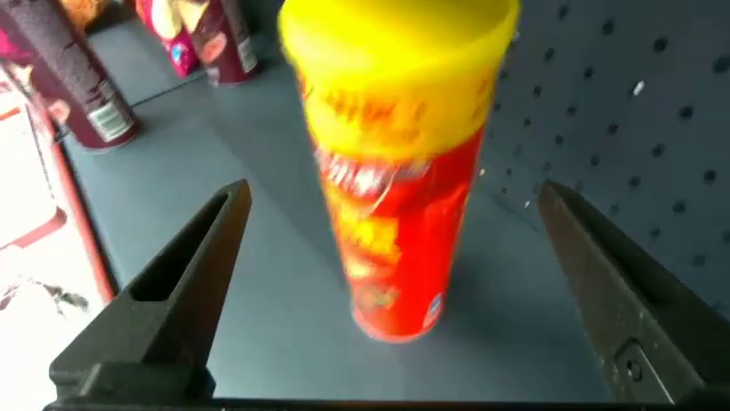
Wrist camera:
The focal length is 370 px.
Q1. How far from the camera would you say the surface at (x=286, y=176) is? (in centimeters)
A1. 36.8 centimeters

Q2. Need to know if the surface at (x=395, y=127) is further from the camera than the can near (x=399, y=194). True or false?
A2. false

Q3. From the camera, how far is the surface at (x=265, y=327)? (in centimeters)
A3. 27.3 centimeters

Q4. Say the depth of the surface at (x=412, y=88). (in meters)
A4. 0.100 meters

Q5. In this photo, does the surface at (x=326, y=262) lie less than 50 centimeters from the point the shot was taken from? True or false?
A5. true

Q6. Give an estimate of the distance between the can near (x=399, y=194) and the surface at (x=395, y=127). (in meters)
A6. 0.032 meters

